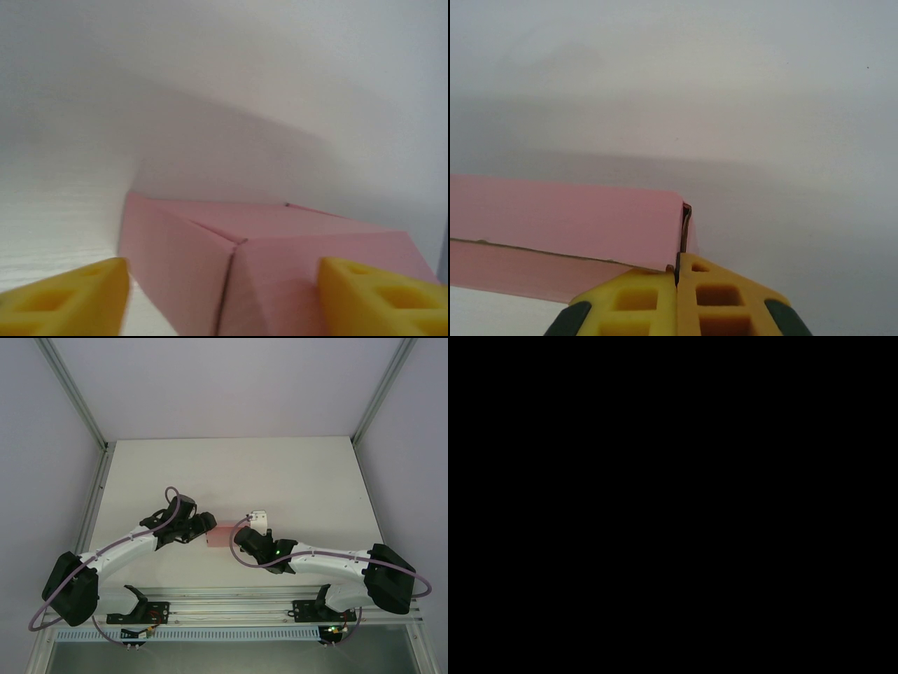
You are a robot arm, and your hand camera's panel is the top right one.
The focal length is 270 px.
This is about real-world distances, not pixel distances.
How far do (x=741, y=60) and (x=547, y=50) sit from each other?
0.209 m

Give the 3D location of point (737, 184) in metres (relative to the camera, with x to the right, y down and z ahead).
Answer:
(0.048, 0.013, 0.211)

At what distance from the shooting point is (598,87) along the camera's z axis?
0.879 feet

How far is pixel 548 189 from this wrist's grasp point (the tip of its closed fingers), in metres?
0.058

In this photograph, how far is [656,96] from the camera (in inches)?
10.06

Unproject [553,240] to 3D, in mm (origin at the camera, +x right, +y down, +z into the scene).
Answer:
(-38, 23, 84)

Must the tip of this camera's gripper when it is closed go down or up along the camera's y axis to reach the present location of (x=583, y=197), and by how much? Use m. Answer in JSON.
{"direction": "up", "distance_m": 0.025}

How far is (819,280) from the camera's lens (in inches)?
6.94

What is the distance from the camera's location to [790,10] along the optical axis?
286 millimetres

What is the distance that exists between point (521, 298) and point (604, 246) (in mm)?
155

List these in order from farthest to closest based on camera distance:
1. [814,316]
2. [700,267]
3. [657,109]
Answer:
1. [657,109]
2. [814,316]
3. [700,267]

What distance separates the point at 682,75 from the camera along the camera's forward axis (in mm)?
263

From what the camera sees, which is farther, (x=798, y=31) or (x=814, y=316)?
(x=798, y=31)

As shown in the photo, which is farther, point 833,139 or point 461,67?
point 461,67

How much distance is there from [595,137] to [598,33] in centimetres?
13.8

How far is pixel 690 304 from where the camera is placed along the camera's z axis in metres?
0.063

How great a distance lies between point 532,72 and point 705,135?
0.654 feet

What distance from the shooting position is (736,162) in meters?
0.218

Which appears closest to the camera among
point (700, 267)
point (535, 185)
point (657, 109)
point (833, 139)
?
point (700, 267)

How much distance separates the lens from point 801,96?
9.41 inches

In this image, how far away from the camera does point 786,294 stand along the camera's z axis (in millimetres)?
175

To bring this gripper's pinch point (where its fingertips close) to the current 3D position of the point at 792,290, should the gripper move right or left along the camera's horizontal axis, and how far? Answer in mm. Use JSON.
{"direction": "right", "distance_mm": 75}

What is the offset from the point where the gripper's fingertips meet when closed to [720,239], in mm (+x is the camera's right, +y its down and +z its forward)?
(31, 15, 101)

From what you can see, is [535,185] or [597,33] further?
[597,33]

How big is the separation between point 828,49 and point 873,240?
179 mm

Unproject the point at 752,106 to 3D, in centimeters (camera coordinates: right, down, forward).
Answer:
(6.7, -5.4, 24.0)

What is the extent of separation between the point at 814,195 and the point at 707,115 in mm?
107
